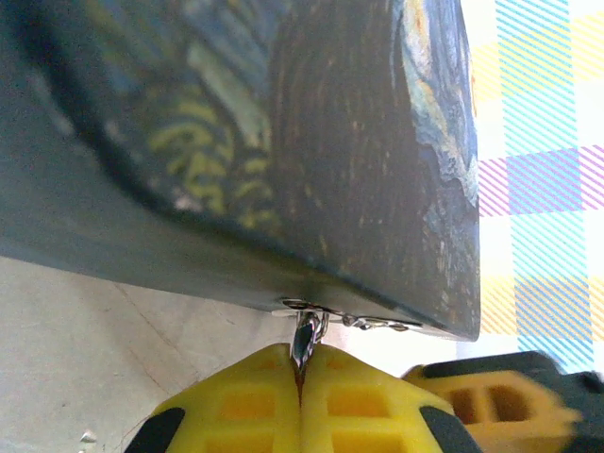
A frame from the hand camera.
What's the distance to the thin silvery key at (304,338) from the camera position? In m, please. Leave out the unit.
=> 0.086
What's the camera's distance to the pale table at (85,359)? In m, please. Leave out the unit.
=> 0.089
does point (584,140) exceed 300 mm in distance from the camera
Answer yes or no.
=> yes
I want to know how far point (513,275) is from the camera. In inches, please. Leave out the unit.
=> 21.3
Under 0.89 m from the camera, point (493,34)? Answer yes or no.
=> yes
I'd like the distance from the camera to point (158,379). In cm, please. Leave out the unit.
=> 10.6
